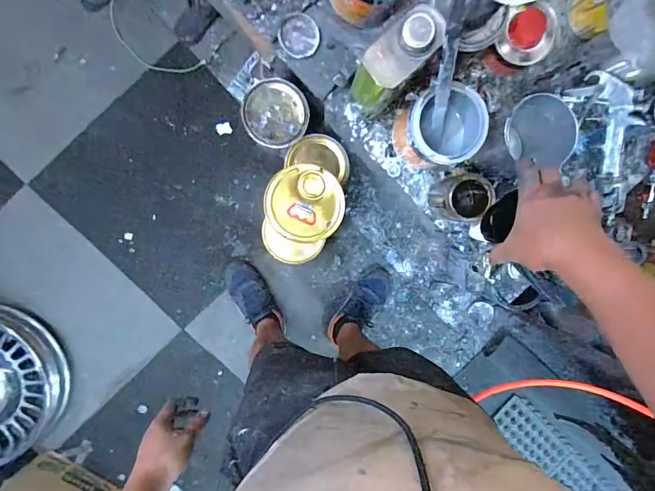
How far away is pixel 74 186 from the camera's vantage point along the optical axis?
3.852ft

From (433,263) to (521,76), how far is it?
673 mm

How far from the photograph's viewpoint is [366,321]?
3.962 ft

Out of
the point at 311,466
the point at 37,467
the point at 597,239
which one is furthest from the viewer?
the point at 37,467

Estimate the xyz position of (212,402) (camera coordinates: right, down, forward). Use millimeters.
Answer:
(-346, 480, 1203)

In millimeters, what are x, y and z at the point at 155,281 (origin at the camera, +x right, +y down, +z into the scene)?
(-521, 114, 1235)

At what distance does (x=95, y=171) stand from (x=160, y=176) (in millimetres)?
174

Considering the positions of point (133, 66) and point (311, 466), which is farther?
point (133, 66)

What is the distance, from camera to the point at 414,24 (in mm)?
462

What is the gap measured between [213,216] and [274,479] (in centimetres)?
99.4

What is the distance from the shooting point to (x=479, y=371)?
122.5 cm

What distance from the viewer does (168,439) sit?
1.738ft

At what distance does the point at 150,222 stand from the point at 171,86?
0.40 meters

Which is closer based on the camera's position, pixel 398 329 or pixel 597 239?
pixel 597 239

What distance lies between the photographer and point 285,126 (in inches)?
39.43

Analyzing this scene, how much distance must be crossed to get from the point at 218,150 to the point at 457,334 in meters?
0.93

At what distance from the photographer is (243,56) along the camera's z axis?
120.1cm

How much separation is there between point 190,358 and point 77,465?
17.16 inches

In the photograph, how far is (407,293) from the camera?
1231 millimetres

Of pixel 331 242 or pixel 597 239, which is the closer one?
pixel 597 239

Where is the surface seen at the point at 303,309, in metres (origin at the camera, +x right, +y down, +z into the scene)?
(-0.070, 0.201, 1.211)

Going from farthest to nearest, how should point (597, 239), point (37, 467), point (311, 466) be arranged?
1. point (37, 467)
2. point (597, 239)
3. point (311, 466)

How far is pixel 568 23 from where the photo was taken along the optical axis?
0.64 metres
